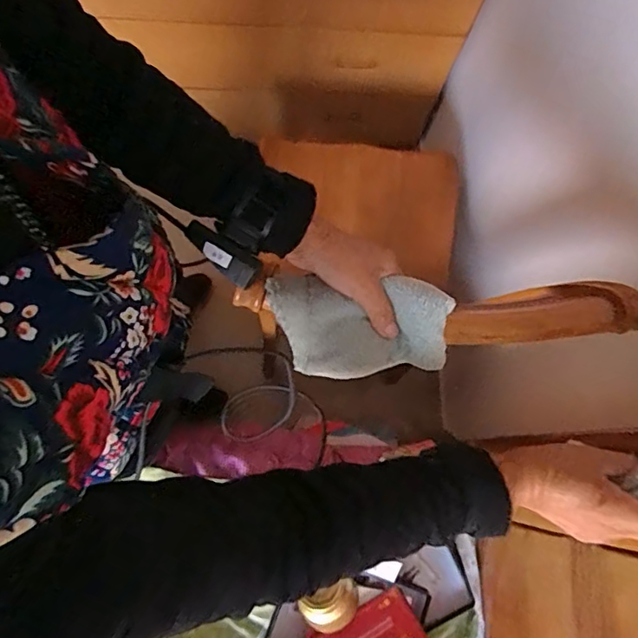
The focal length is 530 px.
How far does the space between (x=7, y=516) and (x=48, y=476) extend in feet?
0.073

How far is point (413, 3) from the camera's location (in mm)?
986

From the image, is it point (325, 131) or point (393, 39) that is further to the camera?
point (325, 131)

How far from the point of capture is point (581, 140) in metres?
0.793

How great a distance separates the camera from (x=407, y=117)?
1.254 meters

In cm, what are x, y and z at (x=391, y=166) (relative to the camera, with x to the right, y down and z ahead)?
(14.2, -30.1, 104.8)

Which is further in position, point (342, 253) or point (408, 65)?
point (408, 65)

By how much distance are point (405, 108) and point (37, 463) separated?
120.7cm

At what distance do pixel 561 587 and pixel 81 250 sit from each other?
58.1 cm

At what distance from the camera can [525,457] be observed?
1.429ft

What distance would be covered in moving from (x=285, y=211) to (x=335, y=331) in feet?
0.362

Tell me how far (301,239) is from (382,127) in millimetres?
959

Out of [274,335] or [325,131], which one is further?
[325,131]

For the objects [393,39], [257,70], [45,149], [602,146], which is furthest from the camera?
[257,70]

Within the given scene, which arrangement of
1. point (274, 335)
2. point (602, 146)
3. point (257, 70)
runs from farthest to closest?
point (257, 70), point (274, 335), point (602, 146)

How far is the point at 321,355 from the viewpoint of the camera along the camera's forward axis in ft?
1.549

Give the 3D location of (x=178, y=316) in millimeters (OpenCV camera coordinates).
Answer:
(-129, -2, 488)

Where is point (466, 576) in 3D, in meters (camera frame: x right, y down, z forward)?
(0.213, 0.372, 0.769)

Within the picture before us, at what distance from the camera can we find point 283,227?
1.392ft

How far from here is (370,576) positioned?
0.736 meters

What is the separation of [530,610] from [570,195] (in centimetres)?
58.3

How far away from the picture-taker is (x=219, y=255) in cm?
44.1

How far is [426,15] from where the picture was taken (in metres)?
1.012
